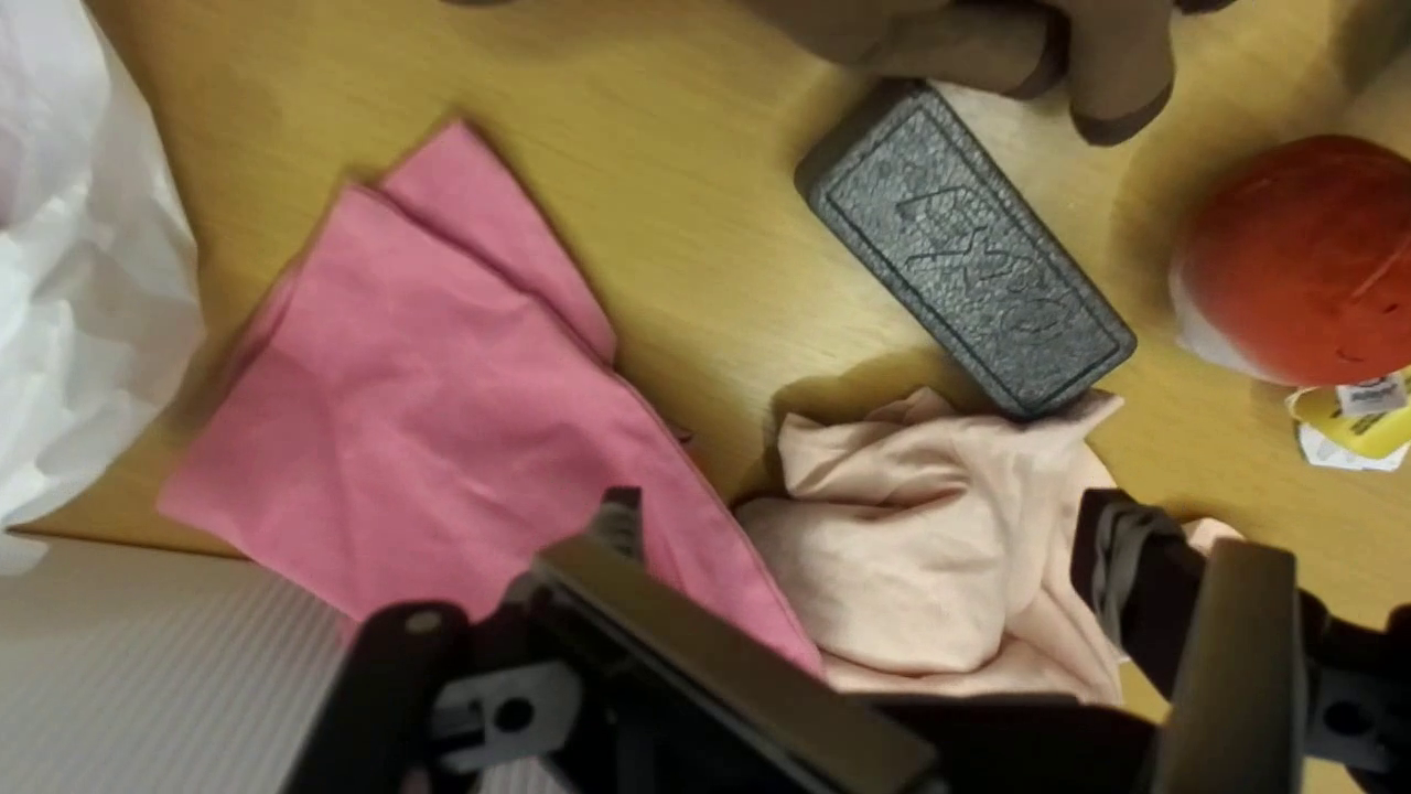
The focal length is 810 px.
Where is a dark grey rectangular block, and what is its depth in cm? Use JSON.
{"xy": [908, 191], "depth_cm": 25.3}
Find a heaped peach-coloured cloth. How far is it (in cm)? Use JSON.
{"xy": [913, 542], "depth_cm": 29.9}
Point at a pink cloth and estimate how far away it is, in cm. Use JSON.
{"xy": [413, 448], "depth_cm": 29.7}
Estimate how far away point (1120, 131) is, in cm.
24.1
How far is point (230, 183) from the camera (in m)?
0.28
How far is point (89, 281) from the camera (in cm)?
23.1
